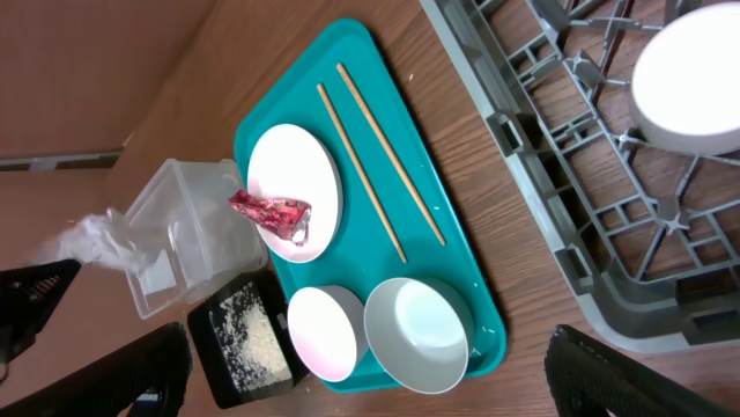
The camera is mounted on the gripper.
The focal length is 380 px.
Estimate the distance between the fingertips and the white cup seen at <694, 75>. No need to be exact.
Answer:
0.19 m
